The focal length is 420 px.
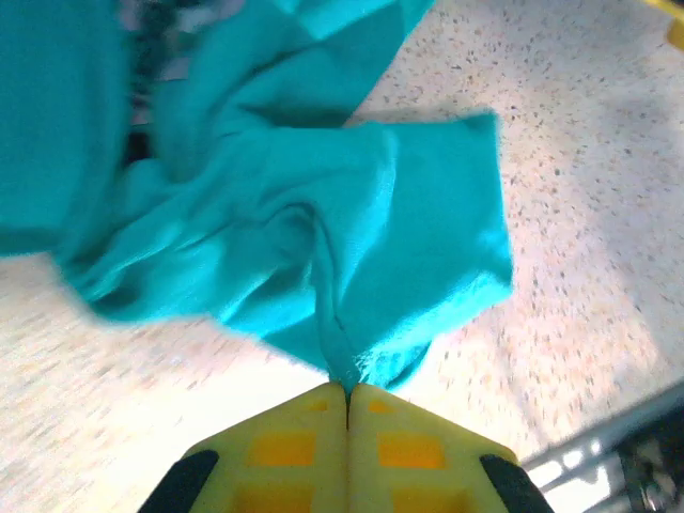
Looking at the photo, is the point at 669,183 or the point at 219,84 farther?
the point at 669,183

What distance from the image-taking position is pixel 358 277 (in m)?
0.16

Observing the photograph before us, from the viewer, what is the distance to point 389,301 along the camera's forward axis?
6.28 inches

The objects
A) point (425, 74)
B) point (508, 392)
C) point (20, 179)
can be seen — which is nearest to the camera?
point (20, 179)

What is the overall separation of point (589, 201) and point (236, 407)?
0.22 meters

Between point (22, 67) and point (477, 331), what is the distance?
0.23 metres

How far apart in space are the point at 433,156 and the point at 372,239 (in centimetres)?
5.1

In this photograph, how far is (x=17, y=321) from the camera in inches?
6.68

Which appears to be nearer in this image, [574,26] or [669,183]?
[574,26]

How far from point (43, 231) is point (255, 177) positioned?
83mm

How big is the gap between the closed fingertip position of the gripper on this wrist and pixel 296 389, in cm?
11.5

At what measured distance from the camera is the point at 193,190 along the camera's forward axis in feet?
0.54

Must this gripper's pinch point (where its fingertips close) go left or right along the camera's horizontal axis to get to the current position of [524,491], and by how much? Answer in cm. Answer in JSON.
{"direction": "right", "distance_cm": 2.3}

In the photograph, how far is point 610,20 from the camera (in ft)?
0.76

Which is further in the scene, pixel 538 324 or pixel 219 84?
pixel 538 324

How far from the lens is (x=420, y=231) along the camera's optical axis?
17.5 cm

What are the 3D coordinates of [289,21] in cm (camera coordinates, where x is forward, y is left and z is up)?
(17.5, 2.2, 9.9)

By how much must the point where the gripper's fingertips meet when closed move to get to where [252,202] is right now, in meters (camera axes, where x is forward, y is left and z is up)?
(0.073, 0.037, 0.055)

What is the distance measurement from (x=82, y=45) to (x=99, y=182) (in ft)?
0.17

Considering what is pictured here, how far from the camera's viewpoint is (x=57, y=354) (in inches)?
6.85

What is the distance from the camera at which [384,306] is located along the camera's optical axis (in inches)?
6.23

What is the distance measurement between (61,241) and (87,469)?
102 mm

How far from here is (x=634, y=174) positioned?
241 mm

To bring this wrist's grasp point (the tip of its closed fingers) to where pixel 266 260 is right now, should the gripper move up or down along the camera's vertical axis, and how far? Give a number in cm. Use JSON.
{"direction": "up", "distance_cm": 3.3}

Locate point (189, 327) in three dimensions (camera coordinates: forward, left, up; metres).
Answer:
(0.187, 0.069, -0.032)

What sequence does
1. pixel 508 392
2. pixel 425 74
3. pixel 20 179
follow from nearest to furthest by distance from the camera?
pixel 20 179 → pixel 425 74 → pixel 508 392

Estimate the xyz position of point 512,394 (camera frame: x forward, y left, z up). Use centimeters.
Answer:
(23.2, -9.6, -7.8)
